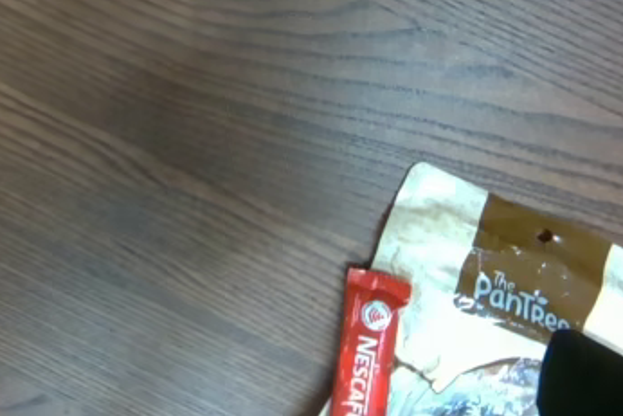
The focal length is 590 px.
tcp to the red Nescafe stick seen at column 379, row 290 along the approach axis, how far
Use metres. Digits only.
0.174
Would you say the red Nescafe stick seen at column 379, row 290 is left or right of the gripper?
right
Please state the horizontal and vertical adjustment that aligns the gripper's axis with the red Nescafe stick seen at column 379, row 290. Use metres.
right 0.080 / down 0.128
